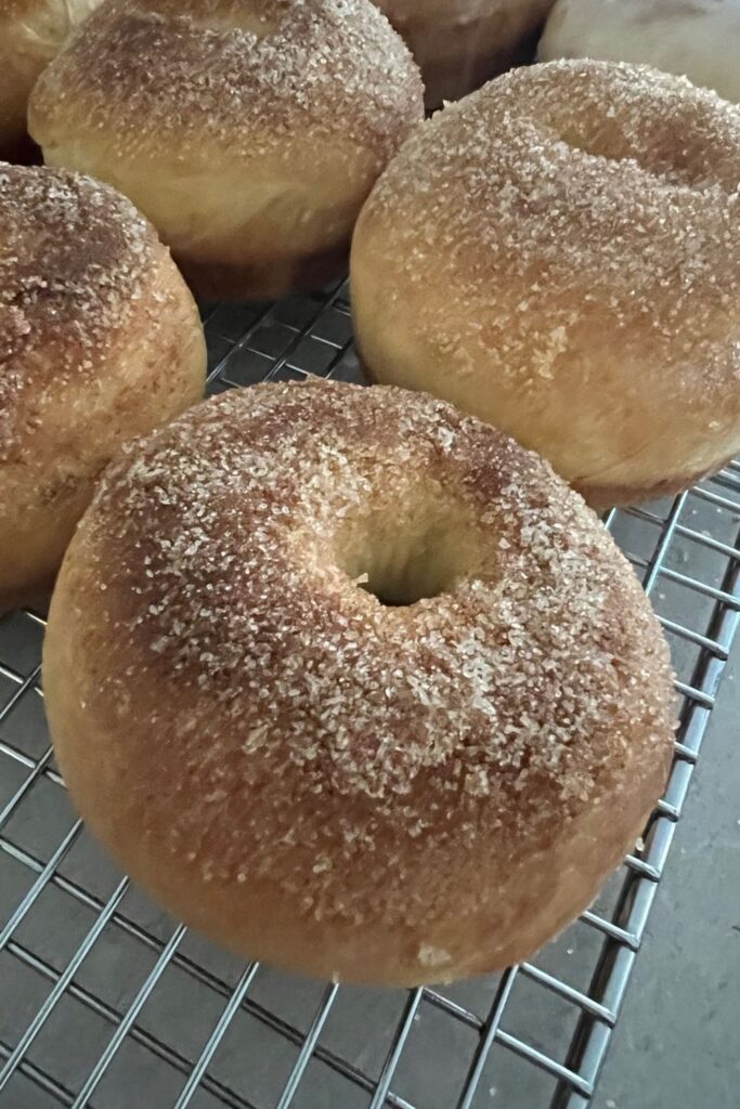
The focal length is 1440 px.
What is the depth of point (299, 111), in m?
0.277
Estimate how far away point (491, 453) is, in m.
0.237
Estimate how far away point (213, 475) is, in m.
0.227
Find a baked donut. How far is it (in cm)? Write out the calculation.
Pixel: (354, 683)
Edges: (92, 506), (620, 857)
Size in the image = √((620 - 92)² + (857 - 506)²) = 634 px
Physical size ≈ 9.3 cm
Depth = focal length · physical size / size in the image = 1440 · 9.3 / 634 = 21.1 cm
